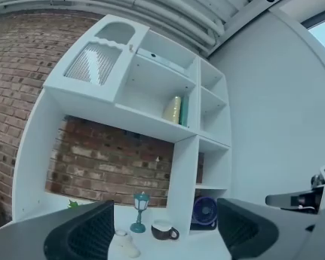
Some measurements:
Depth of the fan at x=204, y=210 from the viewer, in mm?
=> ~482 mm
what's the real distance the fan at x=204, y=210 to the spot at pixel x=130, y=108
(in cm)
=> ~61.3 cm
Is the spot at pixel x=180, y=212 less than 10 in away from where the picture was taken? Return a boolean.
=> False
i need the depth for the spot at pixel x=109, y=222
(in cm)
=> ~6.8 cm
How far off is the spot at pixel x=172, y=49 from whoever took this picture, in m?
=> ~0.783 m
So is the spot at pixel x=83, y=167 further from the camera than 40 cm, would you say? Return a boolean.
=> True
